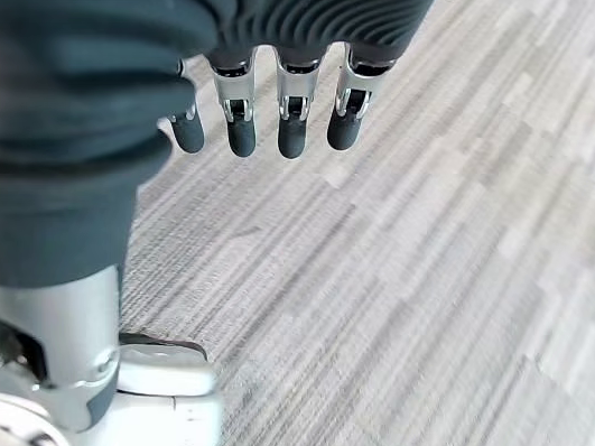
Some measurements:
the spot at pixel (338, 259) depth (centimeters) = 61.7
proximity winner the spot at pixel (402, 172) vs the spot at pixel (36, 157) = spot at pixel (36, 157)
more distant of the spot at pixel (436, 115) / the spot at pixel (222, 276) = spot at pixel (436, 115)
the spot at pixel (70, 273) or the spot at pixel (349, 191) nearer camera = spot at pixel (70, 273)
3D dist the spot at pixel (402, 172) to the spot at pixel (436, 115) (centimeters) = 16.3
